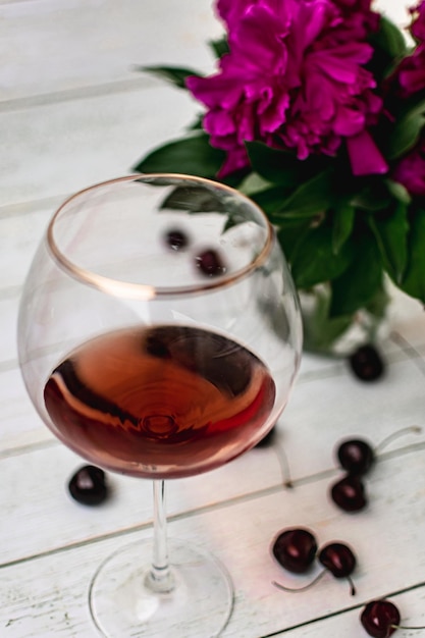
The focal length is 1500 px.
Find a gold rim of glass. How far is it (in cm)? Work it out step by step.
Position in the image: (143, 287)
Edge pixels: (53, 255), (271, 241)
Size in the image = √((271 − 53)² + (255 − 241)²) = 218 px
Real size ≈ 8.1 cm
Depth = focal length × real size ÷ size in the image = 1500 × 8.1 ÷ 218 = 55.7 cm
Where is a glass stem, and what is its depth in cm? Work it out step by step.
Position in the image: (160, 545)
Edge pixels: (159, 480), (160, 592)
Size in the image = √((160 − 159)² + (592 − 480)²) = 112 px
Real size ≈ 5.1 cm
Depth = focal length × real size ÷ size in the image = 1500 × 5.1 ÷ 112 = 68.3 cm
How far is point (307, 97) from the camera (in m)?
0.698
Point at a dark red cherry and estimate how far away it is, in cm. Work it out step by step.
Position in the image: (338, 561)
Edge pixels: (327, 544), (355, 592)
Size in the image = √((355 − 327)² + (592 − 544)²) = 56 px
Real size ≈ 2.5 cm
Depth = focal length × real size ÷ size in the image = 1500 × 2.5 ÷ 56 = 67.0 cm
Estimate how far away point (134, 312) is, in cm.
57.3
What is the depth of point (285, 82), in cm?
69.4
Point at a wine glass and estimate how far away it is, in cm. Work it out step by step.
Position in the image: (161, 366)
Edge pixels: (157, 174), (161, 635)
Size in the image = √((161 − 157)² + (635 − 174)²) = 461 px
Real size ≈ 18.5 cm
Depth = focal length × real size ÷ size in the image = 1500 × 18.5 ÷ 461 = 60.2 cm
